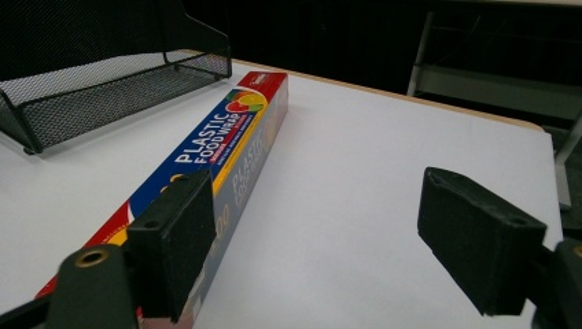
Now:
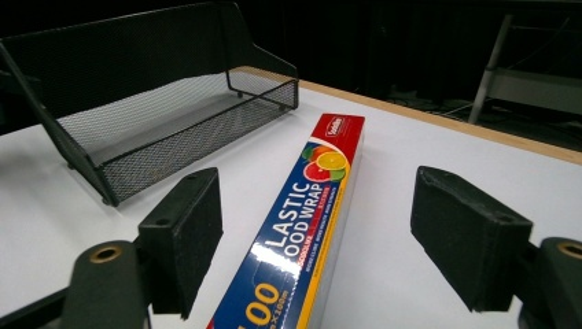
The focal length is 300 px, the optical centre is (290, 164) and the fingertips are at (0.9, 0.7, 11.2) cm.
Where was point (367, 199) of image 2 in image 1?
[289, 141]
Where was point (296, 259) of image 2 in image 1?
[209, 157]
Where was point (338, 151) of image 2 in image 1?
[258, 93]
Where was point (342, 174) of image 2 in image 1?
[259, 108]
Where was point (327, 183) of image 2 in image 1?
[245, 112]
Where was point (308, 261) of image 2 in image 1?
[220, 158]
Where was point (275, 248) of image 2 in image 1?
[192, 154]
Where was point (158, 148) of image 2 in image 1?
[85, 97]
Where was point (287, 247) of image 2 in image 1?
[203, 152]
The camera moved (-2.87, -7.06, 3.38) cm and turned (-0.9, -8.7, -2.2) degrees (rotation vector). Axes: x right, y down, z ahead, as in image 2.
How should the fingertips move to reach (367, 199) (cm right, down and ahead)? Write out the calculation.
Same point in image 1: (289, 141)
Lens distortion: small
Corrected for the turn = (289, 141) rotated by (0.9, 8.7, 2.2) degrees = (336, 137)
Shift in y = 137 − 199 = -62 px
Pixels from centre = 137 − 164 = -27 px
Depth = (focal length × move down − pixels from centre × move ahead) ÷ shift = (300 × (-7.06) − (-27) × 3.38) ÷ (-62) = (-2118 − (-91.26)) ÷ (-62) = -2026.74 ÷ (-62) = 32.7 cm
Right of the camera = (x − centre x) × depth ÷ focal length = (367 − 290) × 32.7 ÷ 300 = 8.4 cm
Down from the camera = (y − centre y) × depth ÷ focal length = (199 − 164) × 32.7 ÷ 300 = 3.8 cm
From the fingertips = (right, down, depth) − fingertips = (8.4, 3.8, 32.7) − (0.9, 0.7, 11.2) = (7.5, 3.1, 21.5) cm
Would closing now pinch that exact spot? no
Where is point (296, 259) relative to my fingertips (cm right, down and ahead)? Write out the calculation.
Same point in image 1: (209, 157)
Lens distortion: small
Corrected for the turn = (209, 157) rotated by (0.9, 8.7, 2.2) degrees = (257, 150)
Shift in y = 150 − 259 = -109 px
Pixels from centre = 150 − 164 = -14 px
Depth = (focal length × move down − pixels from centre × move ahead) ÷ shift = (300 × (-7.06) − (-14) × 3.38) ÷ (-109) = (-2118 − (-47.32)) ÷ (-109) = -2070.68 ÷ (-109) = 19.0 cm
Right of the camera = (x − centre x) × depth ÷ focal length = (296 − 290) × 19.0 ÷ 300 = 0.4 cm
Down from the camera = (y − centre y) × depth ÷ focal length = (259 − 164) × 19.0 ÷ 300 = 6.0 cm
From the fingertips = (right, down, depth) − fingertips = (0.4, 6.0, 19.0) − (0.9, 0.7, 11.2) = (-0.5, 5.3, 7.8) cm
Would closing now pinch that exact spot? no
